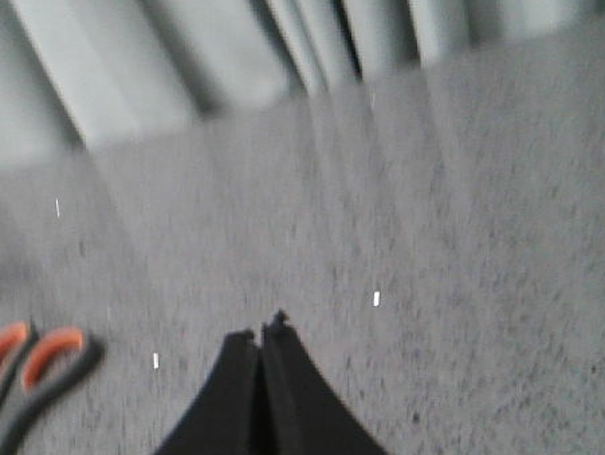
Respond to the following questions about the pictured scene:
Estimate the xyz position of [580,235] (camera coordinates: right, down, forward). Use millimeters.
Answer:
(143, 4, 353)

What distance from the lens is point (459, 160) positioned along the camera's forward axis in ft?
1.490

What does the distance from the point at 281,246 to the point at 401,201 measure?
0.273ft

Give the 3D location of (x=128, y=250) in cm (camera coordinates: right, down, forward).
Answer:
(-12.7, 1.7, 47.3)

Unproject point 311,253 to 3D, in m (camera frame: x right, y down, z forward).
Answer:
(0.006, 0.016, 0.405)

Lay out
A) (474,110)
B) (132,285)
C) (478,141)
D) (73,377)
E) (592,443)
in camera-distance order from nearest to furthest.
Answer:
(592,443)
(73,377)
(132,285)
(478,141)
(474,110)

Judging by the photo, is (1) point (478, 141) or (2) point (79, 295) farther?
(1) point (478, 141)

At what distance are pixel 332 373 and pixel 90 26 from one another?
0.456 m

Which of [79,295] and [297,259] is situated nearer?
[297,259]

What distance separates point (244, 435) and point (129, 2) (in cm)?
61.6

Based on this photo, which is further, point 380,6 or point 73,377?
point 380,6

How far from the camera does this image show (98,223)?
0.524 m

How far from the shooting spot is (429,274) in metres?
0.357

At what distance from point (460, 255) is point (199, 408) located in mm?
295

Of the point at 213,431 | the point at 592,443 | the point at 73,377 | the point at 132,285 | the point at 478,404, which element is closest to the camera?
the point at 213,431

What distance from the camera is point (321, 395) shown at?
0.089m

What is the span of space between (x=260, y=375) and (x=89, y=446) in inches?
10.03

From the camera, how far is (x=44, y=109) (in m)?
0.688

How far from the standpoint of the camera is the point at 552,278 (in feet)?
1.087

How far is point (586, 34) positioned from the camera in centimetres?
58.2

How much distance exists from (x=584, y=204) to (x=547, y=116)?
119mm

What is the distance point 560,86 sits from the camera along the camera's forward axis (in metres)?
0.509

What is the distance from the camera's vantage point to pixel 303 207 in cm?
45.6
